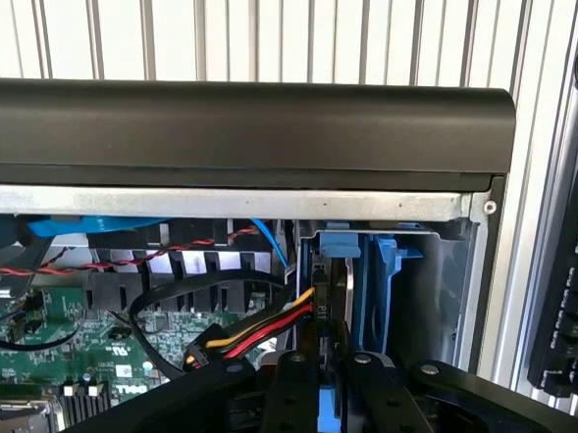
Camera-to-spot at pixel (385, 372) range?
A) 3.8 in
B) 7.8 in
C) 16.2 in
A) 3.8 in
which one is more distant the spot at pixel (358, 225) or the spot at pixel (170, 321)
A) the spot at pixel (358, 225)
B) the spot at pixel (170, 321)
B) the spot at pixel (170, 321)
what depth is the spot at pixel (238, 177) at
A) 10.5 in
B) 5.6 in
B) 5.6 in
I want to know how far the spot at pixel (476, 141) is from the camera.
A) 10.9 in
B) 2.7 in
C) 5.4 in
C) 5.4 in
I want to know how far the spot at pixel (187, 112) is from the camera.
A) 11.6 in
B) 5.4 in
B) 5.4 in
